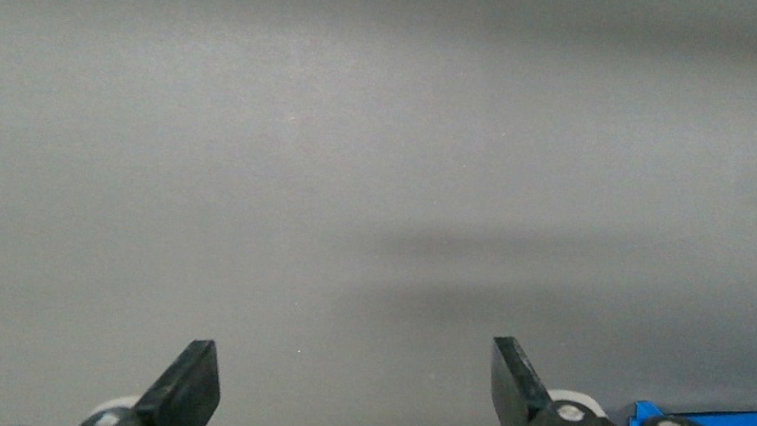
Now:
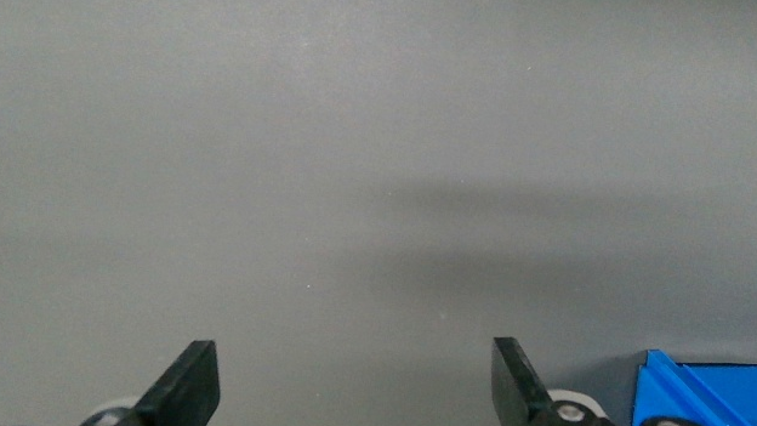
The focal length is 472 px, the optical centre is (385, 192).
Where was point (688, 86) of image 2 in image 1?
[650, 146]
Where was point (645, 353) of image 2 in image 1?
[634, 405]
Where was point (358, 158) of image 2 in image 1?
[345, 224]
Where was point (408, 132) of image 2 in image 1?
[392, 198]
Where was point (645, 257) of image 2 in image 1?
[626, 309]
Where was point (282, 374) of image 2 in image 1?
out of view
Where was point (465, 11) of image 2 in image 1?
[441, 84]
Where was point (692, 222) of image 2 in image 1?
[666, 273]
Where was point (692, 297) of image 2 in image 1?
[673, 346]
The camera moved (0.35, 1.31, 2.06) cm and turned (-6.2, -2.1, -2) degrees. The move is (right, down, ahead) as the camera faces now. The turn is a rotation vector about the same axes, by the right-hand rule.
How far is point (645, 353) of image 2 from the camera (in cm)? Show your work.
Match in image 1: (634, 405)
Lens distortion: small
With the camera's turn undone = (634, 405) rotated by (6.2, 2.1, 2) degrees = (639, 358)
Shift in x = 639 - 645 = -6 px, too small to triangulate
Depth: about 55.0 cm
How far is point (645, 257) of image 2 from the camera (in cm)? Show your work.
Match in image 1: (626, 309)
Lens distortion: small
With the camera's turn undone = (626, 309) rotated by (6.2, 2.1, 2) degrees = (639, 266)
Shift in y = 266 - 257 = 9 px, too small to triangulate
Depth: about 52.5 cm
